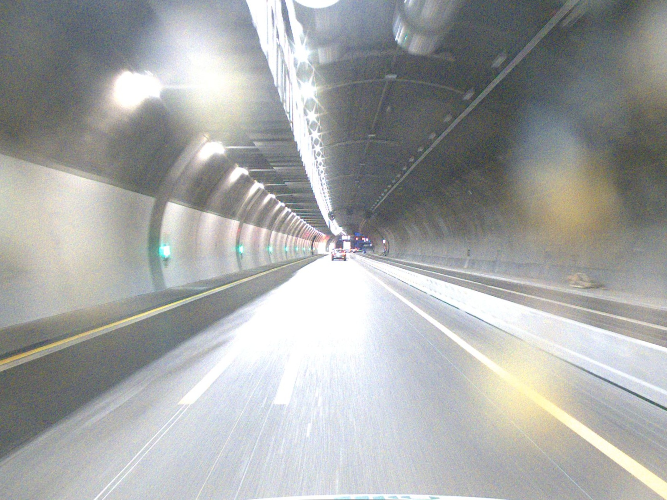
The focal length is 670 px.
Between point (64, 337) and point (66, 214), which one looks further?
point (66, 214)

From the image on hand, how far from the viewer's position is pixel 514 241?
39699 mm

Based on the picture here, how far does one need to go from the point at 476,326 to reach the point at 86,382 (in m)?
7.88

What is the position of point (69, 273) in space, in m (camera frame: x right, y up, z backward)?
(-6.04, -0.50, -15.60)

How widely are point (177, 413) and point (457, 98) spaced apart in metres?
24.5

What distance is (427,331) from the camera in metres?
12.5

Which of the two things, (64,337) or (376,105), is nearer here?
(64,337)

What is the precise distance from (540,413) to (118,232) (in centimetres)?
1536

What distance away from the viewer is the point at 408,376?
8002 millimetres

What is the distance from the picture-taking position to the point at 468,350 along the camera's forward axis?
1007cm

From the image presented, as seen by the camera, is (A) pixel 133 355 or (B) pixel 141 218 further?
(B) pixel 141 218

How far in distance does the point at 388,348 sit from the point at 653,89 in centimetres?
1238

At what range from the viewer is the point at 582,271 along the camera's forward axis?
28.4 metres

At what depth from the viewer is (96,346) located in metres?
10.3

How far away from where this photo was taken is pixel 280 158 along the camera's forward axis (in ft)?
95.1

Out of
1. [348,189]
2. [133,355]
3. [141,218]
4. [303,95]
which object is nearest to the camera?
[133,355]

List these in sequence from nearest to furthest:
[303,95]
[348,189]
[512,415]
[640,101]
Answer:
1. [512,415]
2. [640,101]
3. [303,95]
4. [348,189]

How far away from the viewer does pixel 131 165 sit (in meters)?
18.7

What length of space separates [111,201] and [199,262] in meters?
12.3

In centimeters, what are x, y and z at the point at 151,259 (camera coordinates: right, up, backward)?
(-607, -29, -2261)

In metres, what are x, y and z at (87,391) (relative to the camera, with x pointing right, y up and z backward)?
(-2.58, -1.42, -7.15)

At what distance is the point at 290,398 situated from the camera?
6840 mm

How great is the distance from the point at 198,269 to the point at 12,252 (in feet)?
56.4
